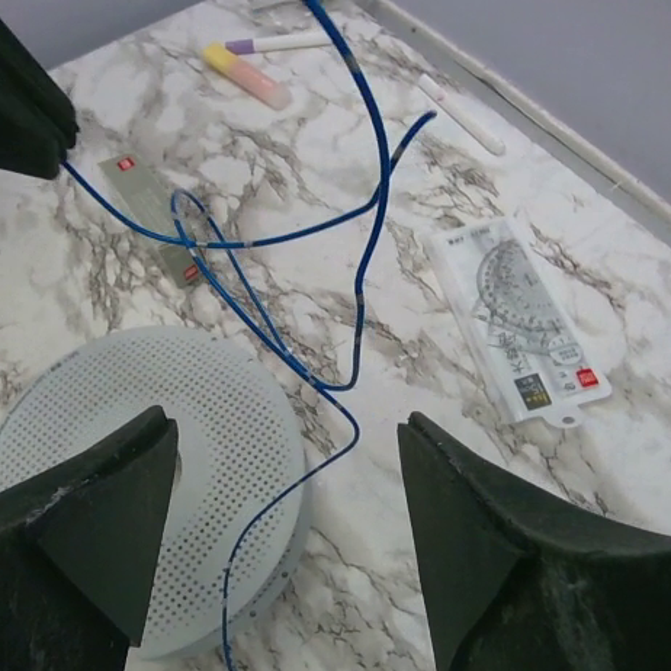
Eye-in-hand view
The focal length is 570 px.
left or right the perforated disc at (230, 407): left
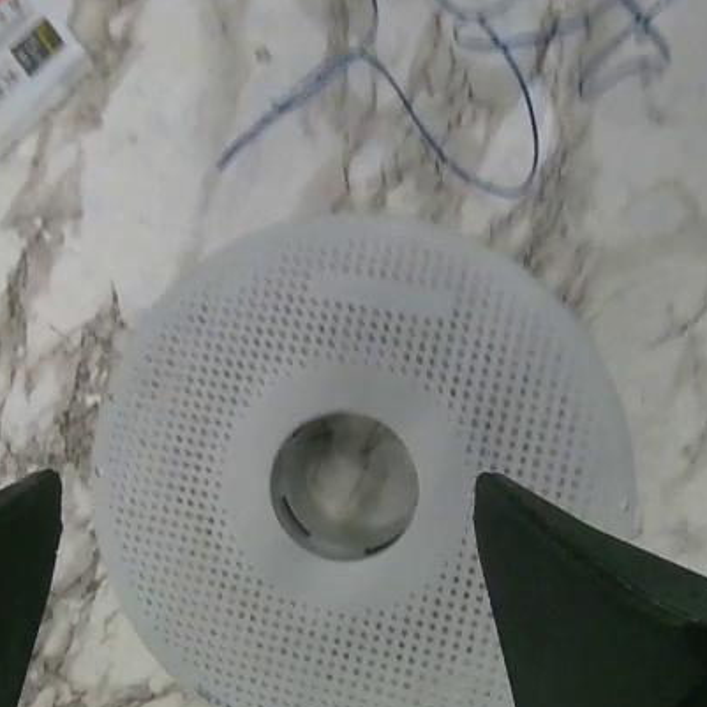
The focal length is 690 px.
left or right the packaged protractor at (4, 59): left
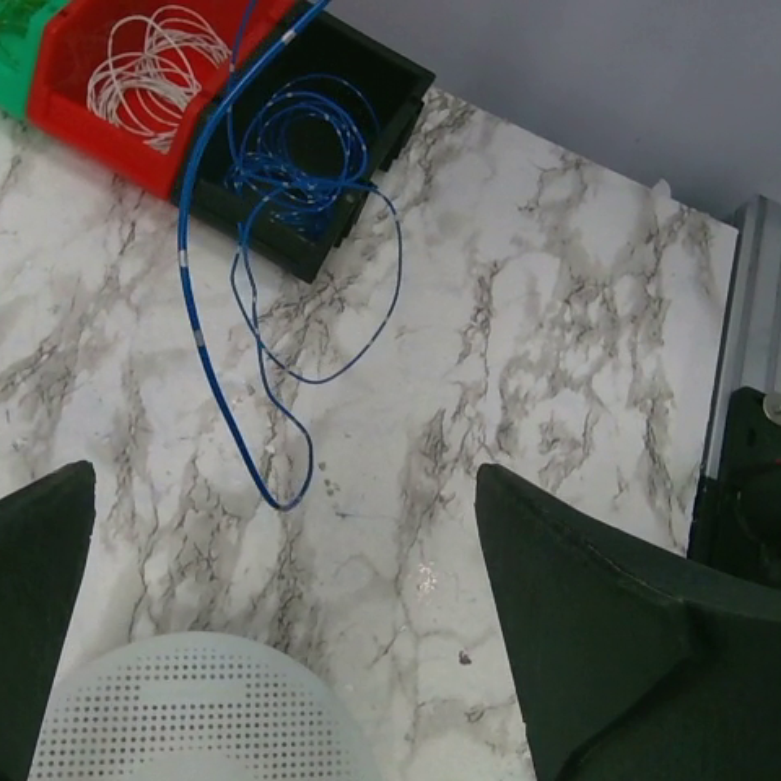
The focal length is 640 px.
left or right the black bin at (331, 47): right
